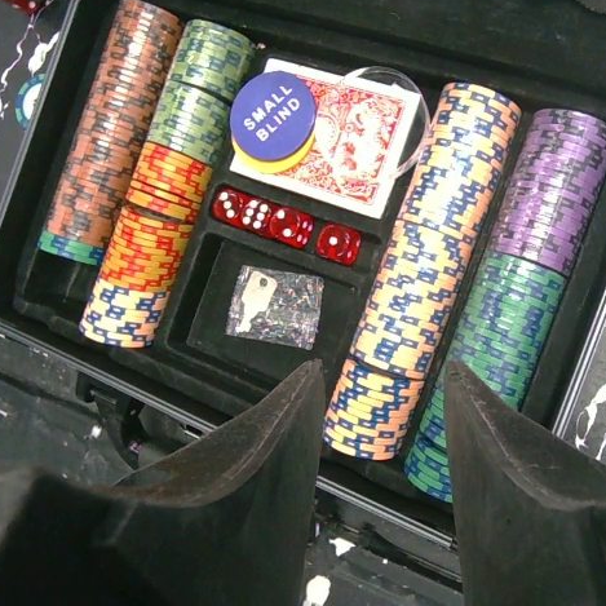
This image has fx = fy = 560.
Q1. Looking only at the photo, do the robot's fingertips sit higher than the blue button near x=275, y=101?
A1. no

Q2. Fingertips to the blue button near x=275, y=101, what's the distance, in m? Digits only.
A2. 0.195

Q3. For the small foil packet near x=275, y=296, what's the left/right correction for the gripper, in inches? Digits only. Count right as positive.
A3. -2.3

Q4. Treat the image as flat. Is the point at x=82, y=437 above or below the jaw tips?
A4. below

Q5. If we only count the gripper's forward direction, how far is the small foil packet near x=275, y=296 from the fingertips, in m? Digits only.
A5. 0.121

